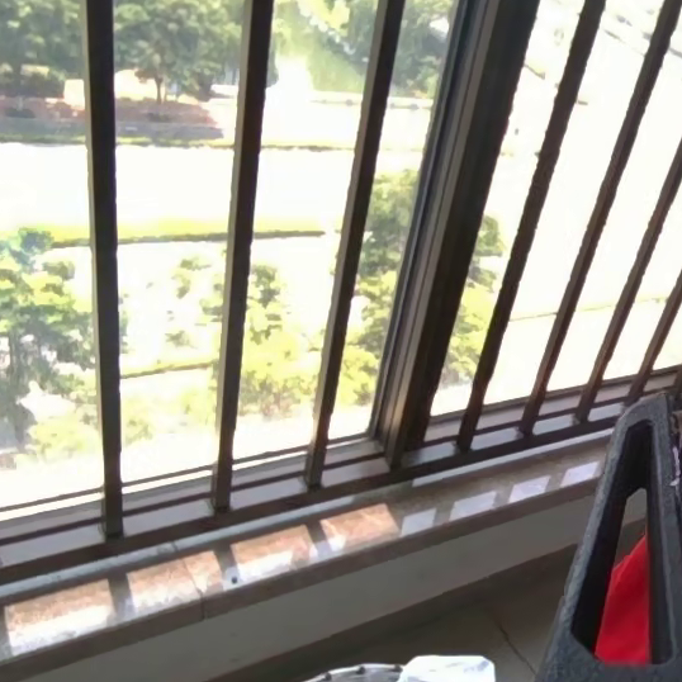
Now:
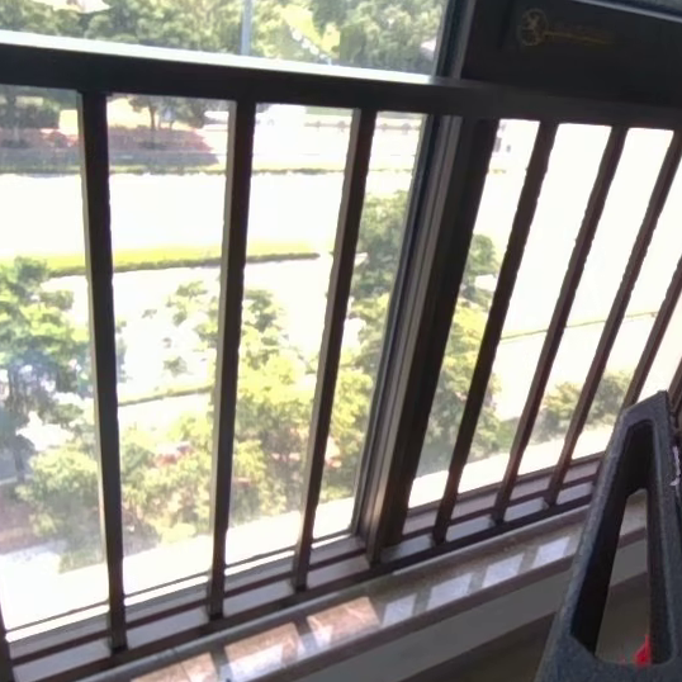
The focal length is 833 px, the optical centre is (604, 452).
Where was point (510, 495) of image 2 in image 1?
[538, 410]
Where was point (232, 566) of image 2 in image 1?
[240, 461]
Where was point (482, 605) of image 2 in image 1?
[508, 522]
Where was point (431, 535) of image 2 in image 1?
[455, 443]
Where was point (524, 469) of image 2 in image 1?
[552, 387]
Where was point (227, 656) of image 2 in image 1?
[233, 555]
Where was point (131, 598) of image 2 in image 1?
[129, 487]
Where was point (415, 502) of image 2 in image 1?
[437, 407]
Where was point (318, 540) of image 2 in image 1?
[334, 442]
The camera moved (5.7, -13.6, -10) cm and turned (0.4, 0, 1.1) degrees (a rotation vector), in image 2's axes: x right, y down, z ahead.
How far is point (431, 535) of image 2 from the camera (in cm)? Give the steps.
In image 1: (455, 443)
Lens distortion: small
Without the rotation = (455, 443) rotated by (-0.4, 0, -1.1) degrees = (455, 452)
Disparity in y = 452 − 535 = -83 px
Pixels from centre = 452 − 452 = 0 px
Depth = (focal length × move down − pixels from centre × move ahead) ÷ disparity = (833 × (-13.6) − 0 × (-10)) ÷ (-83) = (-11328.8 − 0) ÷ (-83) = -11328.8 ÷ (-83) = 136.5 cm
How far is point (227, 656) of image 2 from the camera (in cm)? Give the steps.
In image 1: (233, 555)
Lens distortion: small
Without the rotation = (233, 555) rotated by (-0.4, 0, -1.1) degrees = (235, 568)
Disparity in y = 568 − 656 = -88 px
Pixels from centre = 568 − 452 = 116 px
Depth = (focal length × move down − pixels from centre × move ahead) ÷ disparity = (833 × (-13.6) − 116 × (-10)) ÷ (-88) = (-11328.8 − (-1160)) ÷ (-88) = -10168.8 ÷ (-88) = 115.6 cm
